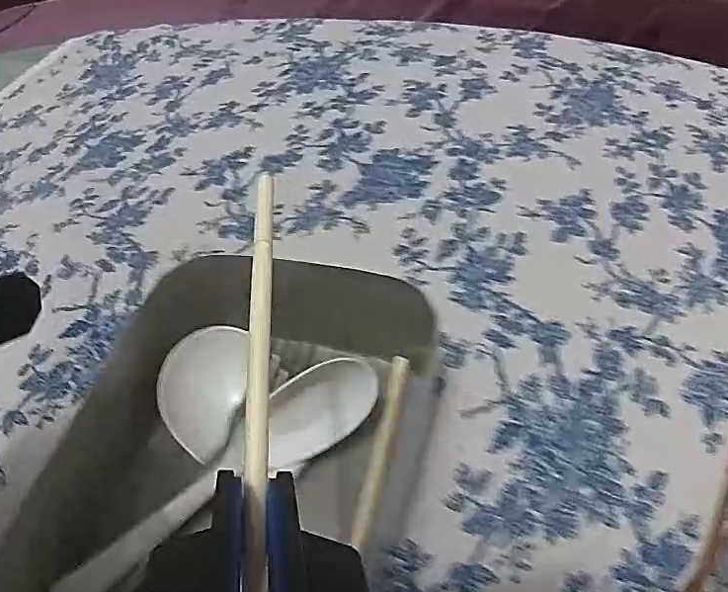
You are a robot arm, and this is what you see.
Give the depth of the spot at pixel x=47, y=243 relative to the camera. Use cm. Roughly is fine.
36cm
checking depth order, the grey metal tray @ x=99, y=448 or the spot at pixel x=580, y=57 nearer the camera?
The grey metal tray @ x=99, y=448
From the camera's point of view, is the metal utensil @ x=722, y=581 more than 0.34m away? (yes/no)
No
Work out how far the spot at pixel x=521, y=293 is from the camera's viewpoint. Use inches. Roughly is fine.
12in
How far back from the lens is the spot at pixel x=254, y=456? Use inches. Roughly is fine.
5in
